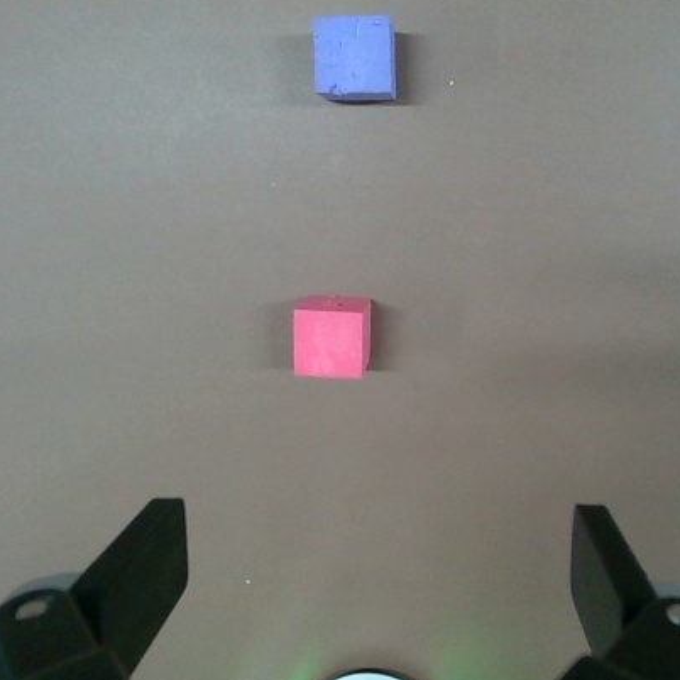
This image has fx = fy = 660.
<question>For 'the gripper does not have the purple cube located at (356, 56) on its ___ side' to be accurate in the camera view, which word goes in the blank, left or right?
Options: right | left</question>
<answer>right</answer>
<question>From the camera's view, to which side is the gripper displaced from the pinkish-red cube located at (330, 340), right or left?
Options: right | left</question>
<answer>right</answer>
